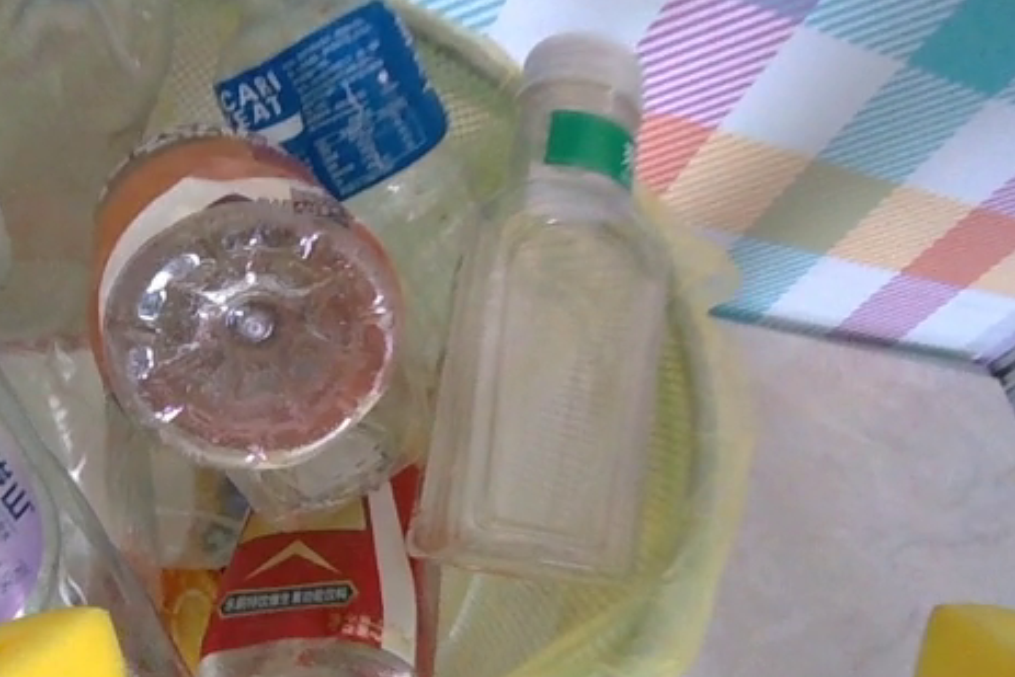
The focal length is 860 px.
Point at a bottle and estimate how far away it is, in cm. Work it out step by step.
Pixel: (546, 402)
Edges: (459, 289), (662, 327)
Apparent size = √((662 - 459)² + (327 - 289)²) = 207 px
Physical size ≈ 5.8 cm
Depth = focal length × physical size / apparent size = 860 × 5.8 / 207 = 24.1 cm
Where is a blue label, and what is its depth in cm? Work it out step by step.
Pixel: (345, 99)
Edges: (299, 42), (375, 182)
Apparent size = √((375 - 299)² + (182 - 42)²) = 159 px
Physical size ≈ 4.6 cm
Depth = focal length × physical size / apparent size = 860 × 4.6 / 159 = 24.9 cm
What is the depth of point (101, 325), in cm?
15.3
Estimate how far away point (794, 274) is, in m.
0.728
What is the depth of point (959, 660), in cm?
8.6
